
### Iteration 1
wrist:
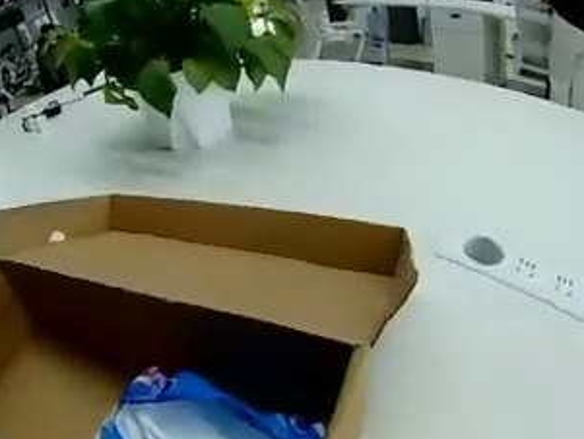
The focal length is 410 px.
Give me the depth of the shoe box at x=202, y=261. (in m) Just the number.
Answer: 0.302
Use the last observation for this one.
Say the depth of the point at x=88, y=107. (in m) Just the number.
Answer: 1.011

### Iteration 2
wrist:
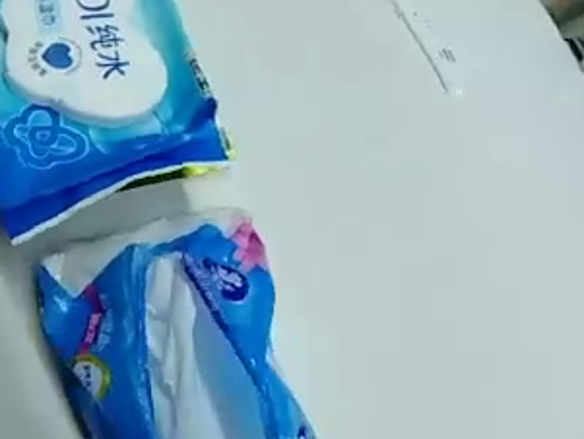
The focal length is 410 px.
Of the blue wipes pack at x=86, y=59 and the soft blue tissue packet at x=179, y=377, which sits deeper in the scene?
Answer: blue wipes pack
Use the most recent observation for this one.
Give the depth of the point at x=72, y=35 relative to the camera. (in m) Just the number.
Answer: 0.158
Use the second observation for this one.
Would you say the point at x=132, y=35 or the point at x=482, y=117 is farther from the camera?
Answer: point at x=482, y=117

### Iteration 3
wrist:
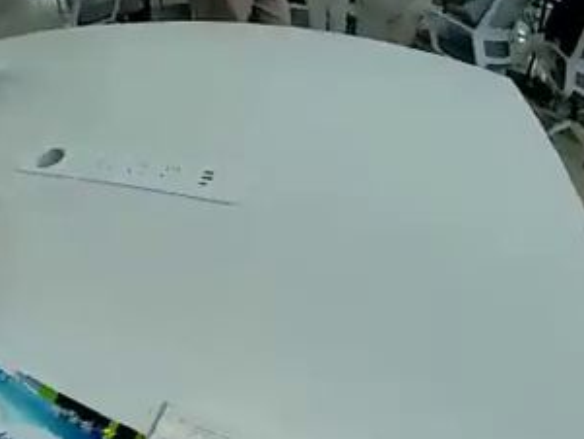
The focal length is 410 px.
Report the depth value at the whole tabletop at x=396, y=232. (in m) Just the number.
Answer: 0.395
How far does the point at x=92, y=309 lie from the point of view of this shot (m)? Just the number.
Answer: 0.298
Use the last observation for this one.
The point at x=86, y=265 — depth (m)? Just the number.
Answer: 0.331
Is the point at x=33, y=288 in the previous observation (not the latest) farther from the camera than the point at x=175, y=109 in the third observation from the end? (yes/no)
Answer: no

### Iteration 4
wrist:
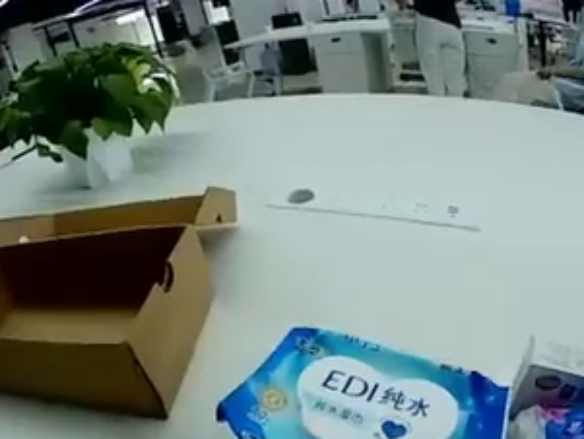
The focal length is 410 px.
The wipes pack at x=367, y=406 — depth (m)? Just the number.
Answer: 0.235
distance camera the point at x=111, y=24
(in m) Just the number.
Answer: 5.221
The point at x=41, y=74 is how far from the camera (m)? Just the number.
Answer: 0.601
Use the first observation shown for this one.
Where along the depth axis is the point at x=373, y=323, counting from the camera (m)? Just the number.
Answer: 0.205

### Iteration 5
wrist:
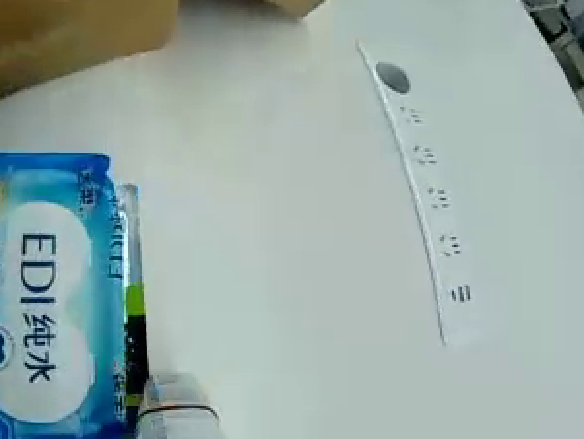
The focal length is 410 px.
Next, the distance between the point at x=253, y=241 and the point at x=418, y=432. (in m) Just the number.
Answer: 0.193
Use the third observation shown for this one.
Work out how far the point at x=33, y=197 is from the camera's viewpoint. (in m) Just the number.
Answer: 0.396
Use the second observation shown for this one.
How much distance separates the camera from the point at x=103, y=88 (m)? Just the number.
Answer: 0.158
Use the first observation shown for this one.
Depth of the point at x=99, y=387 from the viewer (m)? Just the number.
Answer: 0.257
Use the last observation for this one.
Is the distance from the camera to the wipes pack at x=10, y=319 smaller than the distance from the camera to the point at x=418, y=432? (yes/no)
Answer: yes
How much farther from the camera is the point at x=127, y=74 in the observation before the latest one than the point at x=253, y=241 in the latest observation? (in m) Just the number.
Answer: 0.424
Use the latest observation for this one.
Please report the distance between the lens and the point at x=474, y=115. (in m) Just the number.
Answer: 0.435
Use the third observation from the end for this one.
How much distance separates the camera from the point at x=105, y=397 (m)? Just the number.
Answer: 0.246
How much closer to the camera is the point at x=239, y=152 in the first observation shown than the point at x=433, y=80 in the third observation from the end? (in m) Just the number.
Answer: 0.125
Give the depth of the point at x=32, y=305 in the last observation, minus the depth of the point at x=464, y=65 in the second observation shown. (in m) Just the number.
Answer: -0.217
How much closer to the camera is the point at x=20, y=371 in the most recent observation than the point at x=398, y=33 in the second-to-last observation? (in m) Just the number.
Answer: 2.573
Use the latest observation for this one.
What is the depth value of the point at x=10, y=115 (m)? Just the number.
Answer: 0.227
